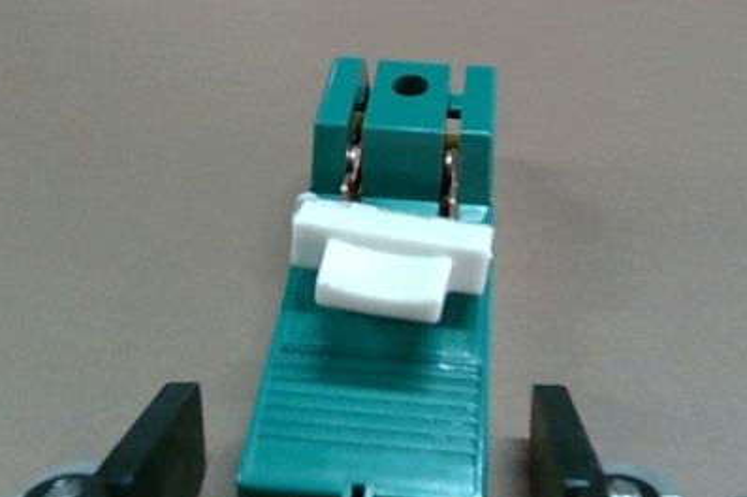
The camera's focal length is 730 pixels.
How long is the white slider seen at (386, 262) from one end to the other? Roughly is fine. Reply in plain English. Estimated 4cm.
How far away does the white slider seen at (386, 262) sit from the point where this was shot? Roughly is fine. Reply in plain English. The depth is 13cm.
